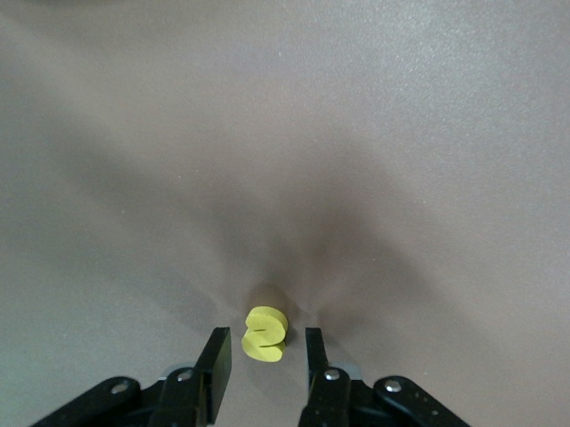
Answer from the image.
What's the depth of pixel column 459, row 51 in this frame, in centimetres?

That's 12.3 cm.

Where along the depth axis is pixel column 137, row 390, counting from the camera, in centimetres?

The depth is 11.1 cm.

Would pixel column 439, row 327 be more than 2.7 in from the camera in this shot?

yes

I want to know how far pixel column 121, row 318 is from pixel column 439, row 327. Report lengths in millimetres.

Approximately 153 mm.

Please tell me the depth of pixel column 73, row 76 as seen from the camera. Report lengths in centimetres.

It's 14.7 cm away.

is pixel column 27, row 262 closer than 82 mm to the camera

no

